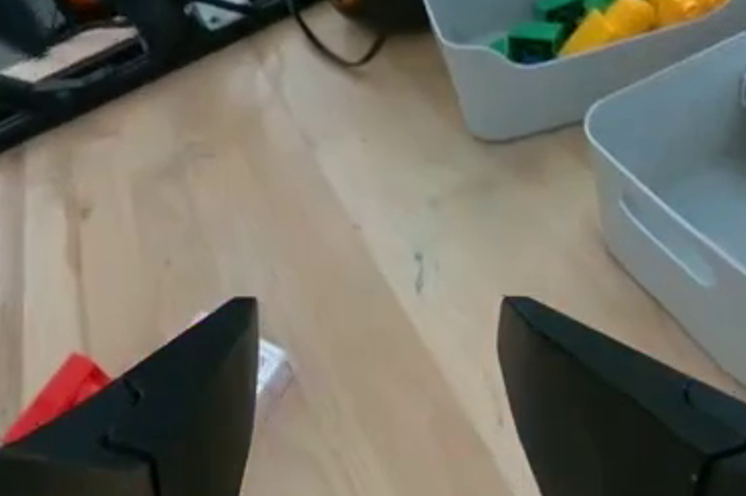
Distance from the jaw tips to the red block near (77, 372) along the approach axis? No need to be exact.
0.21 m
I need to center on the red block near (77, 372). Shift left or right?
left
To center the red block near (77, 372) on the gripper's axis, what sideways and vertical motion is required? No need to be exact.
0.14 m to the left; 0.15 m down
